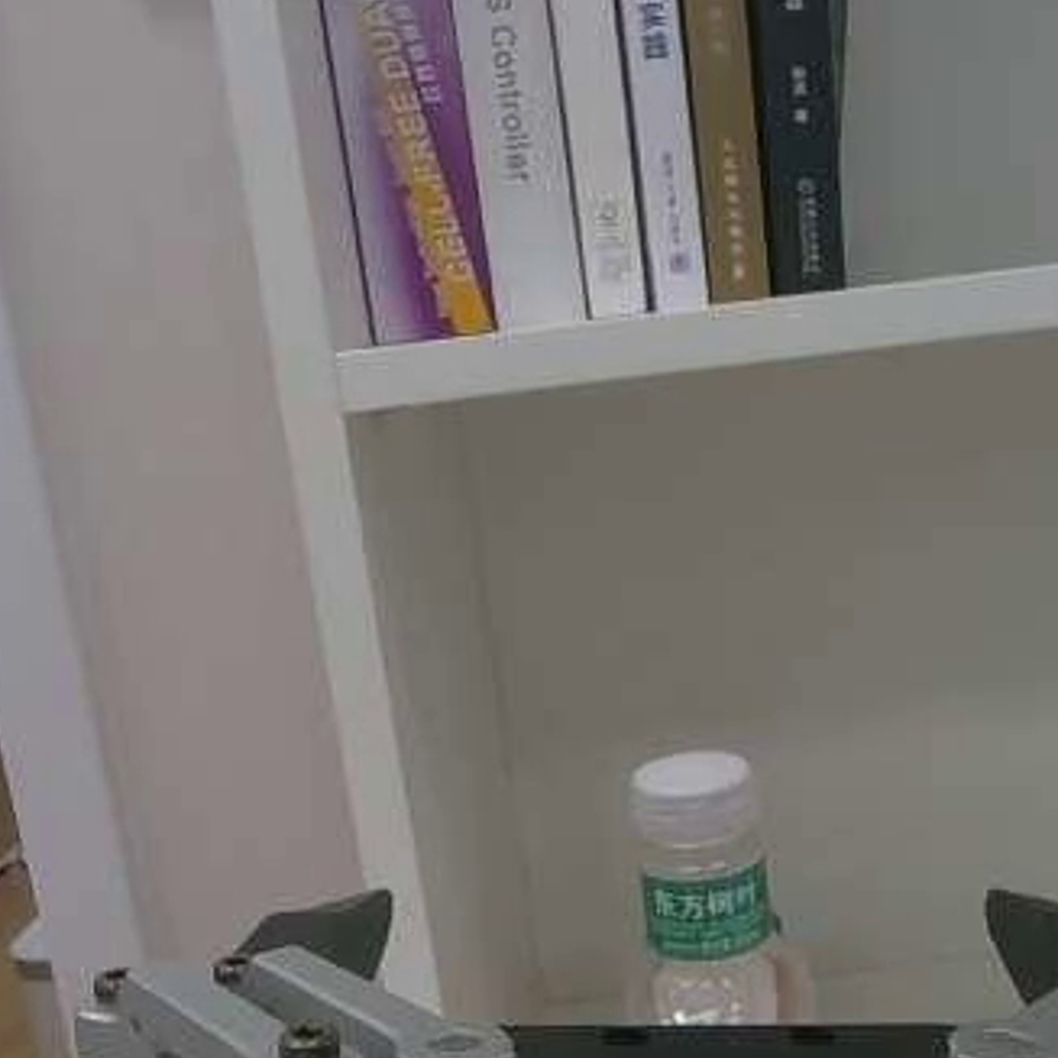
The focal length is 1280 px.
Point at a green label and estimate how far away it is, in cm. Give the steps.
Pixel: (703, 920)
Opposite edges: (649, 924), (767, 904)
Size in pixels = √((767 − 649)² + (924 − 904)²) = 120 px
Actual size ≈ 3.8 cm
Distance = focal length × actual size ÷ size in pixels = 1280 × 3.8 ÷ 120 = 40.5 cm
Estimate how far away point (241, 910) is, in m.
0.69
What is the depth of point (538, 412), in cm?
61.5
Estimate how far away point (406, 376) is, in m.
0.38
